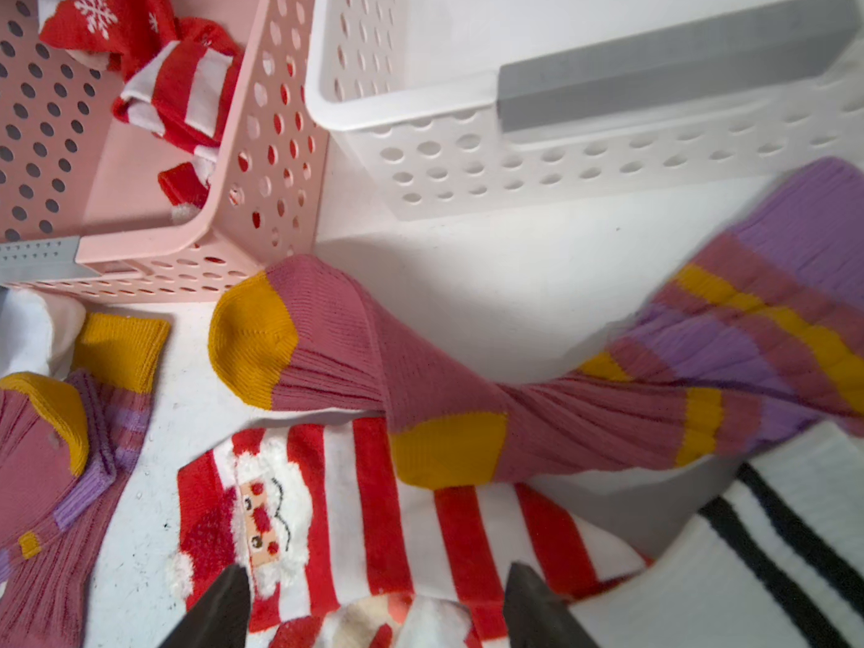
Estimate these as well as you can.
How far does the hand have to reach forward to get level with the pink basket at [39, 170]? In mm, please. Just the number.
232

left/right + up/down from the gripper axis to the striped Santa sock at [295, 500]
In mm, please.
left 35; down 49

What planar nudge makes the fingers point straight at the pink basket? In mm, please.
left 224; up 63

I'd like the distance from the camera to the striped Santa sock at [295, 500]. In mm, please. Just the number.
182

